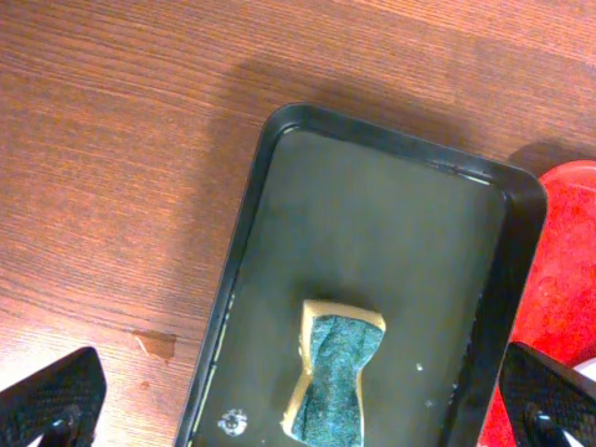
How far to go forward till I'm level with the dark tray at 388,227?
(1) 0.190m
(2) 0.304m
1
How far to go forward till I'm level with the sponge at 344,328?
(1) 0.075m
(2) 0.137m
2
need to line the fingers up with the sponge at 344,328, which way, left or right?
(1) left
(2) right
2
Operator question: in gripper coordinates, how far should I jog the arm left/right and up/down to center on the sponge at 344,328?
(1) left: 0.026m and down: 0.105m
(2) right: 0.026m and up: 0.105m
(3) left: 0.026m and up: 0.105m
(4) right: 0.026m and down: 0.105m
4
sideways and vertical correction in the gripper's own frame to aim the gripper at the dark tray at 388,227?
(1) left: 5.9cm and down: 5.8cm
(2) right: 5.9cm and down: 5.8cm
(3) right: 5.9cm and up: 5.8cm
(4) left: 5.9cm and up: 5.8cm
2
